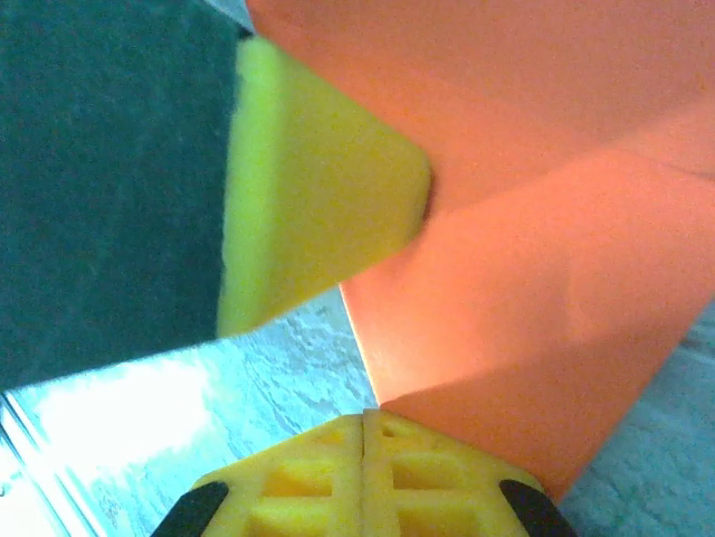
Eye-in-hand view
Prompt: The spot at [600, 387] from the folded paper near [536, 281], distance?
Response: 0.7in

Prompt: The spot at [299, 38] from the spot at [584, 507], distance?
(a) 4.0in (b) 2.2in
Response: a

Prompt: The spot at [486, 429] from the spot at [123, 66], distance?
(a) 6.1in (b) 3.0in
Response: b

Prompt: The spot at [467, 168] from the spot at [314, 24], distance?
(a) 1.7in (b) 1.0in
Response: a

Prompt: Which is more close to camera, the spot at [467, 168] or the spot at [123, 66]?
(a) the spot at [467, 168] (b) the spot at [123, 66]
Response: b

Prompt: Find which of the spot at [600, 387] and the spot at [299, 38] lies farther from the camera.
(a) the spot at [600, 387] (b) the spot at [299, 38]
Response: b

